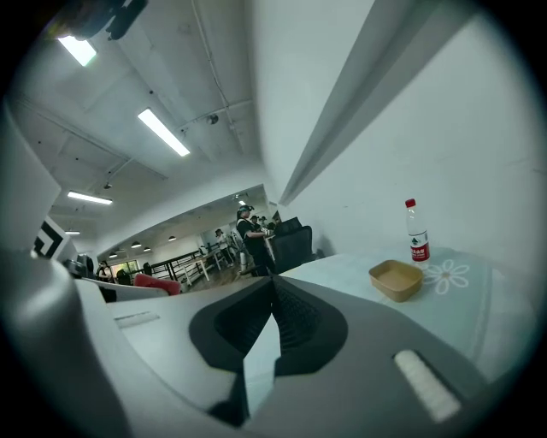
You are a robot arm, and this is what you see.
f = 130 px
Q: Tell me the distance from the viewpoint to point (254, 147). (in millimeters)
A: Approximately 3186 mm
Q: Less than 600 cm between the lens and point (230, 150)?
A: Yes
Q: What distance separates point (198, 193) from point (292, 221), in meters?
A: Approximately 2.861 m
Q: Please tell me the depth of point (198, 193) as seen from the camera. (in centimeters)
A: Approximately 315.4 cm
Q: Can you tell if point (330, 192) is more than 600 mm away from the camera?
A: Yes
